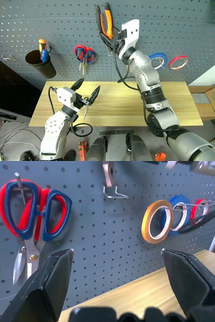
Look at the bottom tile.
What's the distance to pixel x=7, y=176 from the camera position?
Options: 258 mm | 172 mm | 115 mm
172 mm
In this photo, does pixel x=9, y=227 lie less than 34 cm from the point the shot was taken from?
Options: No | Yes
Yes
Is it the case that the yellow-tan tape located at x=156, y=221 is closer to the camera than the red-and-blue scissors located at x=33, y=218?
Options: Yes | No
No
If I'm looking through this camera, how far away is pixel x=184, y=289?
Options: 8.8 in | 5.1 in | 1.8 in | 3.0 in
3.0 in
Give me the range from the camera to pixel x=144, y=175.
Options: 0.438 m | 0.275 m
0.275 m
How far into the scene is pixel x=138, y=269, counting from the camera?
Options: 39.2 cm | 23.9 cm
39.2 cm
